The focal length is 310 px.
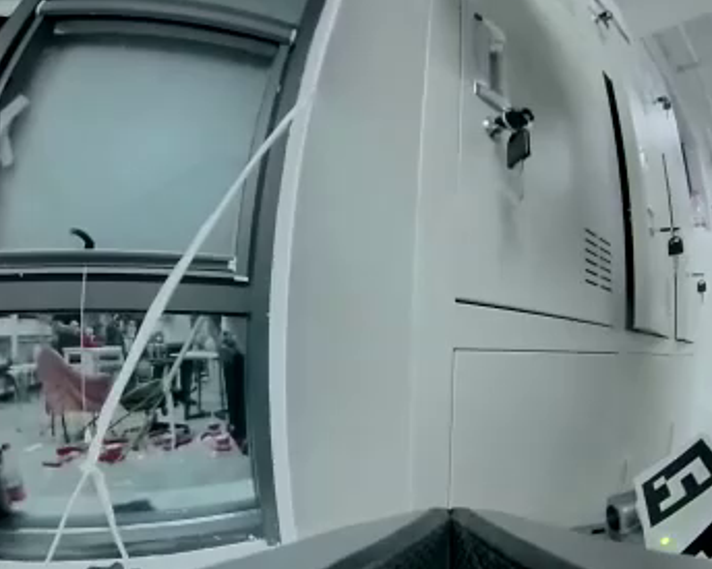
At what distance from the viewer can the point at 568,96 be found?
301mm

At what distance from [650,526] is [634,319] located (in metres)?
0.298

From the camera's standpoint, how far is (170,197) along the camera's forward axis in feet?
2.748

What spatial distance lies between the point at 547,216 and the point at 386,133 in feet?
0.510

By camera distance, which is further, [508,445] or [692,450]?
[508,445]

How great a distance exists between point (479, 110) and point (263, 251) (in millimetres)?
694

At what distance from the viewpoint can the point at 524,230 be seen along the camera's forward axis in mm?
230

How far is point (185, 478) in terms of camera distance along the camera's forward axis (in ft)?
2.584

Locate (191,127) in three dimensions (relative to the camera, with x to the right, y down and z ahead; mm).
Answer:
(-482, -460, 890)

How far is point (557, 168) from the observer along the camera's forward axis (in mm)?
265

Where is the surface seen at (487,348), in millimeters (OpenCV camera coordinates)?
(89, 42, 198)

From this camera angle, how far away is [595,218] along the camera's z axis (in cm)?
28.8

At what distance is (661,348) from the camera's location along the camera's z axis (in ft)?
1.180

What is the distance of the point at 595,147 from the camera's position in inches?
12.27

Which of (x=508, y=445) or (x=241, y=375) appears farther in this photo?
(x=241, y=375)

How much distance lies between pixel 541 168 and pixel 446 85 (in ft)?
0.373

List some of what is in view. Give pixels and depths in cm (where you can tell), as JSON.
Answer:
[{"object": "key", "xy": [508, 133], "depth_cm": 22.5}, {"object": "dark-framed window", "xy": [94, 243]}]

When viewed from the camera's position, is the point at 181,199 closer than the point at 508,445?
No
